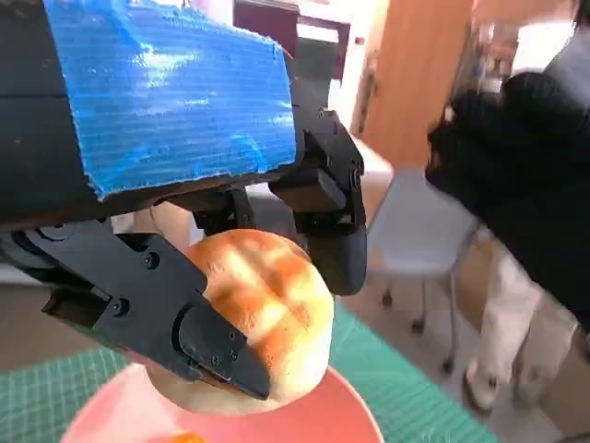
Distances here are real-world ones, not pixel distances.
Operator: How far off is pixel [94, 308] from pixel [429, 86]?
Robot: 3991 millimeters
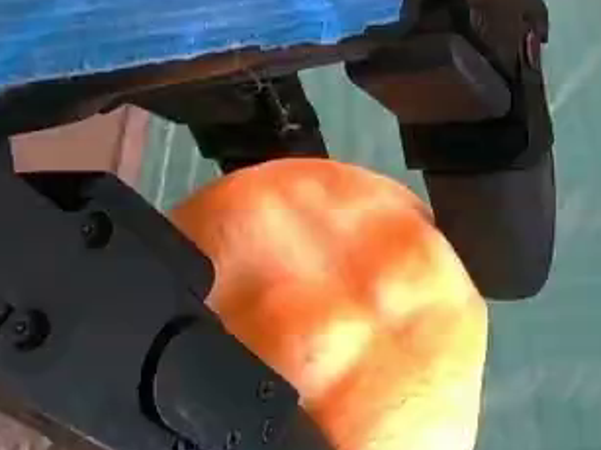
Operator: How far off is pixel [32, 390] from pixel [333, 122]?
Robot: 193 millimeters
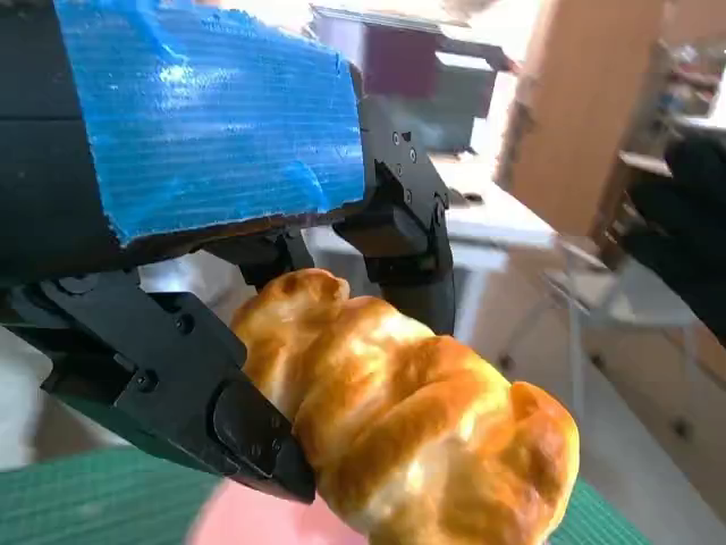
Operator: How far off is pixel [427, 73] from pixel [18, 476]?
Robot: 1249 millimeters
